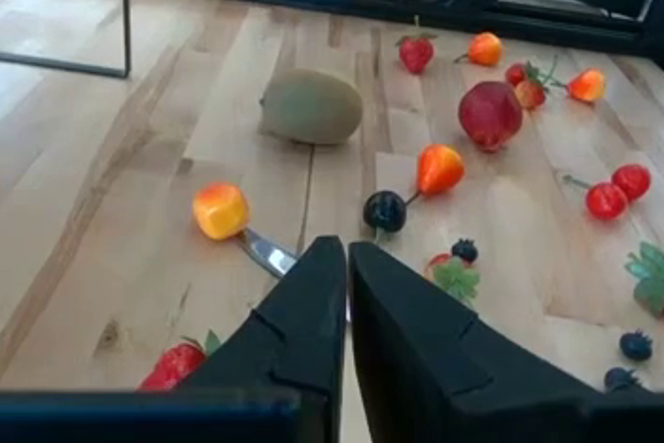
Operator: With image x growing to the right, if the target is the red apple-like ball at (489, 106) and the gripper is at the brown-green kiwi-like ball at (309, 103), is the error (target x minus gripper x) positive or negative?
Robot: positive
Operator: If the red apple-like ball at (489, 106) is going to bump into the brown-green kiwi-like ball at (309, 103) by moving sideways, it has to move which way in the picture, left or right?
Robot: left
